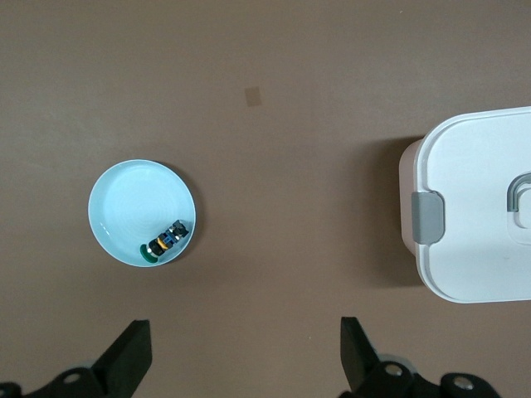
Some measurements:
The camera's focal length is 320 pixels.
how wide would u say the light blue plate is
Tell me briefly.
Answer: From the image, the width of the light blue plate is estimated at 184 mm.
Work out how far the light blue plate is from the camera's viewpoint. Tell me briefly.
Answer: Seen from the camera, the light blue plate lies at a depth of 552 mm.
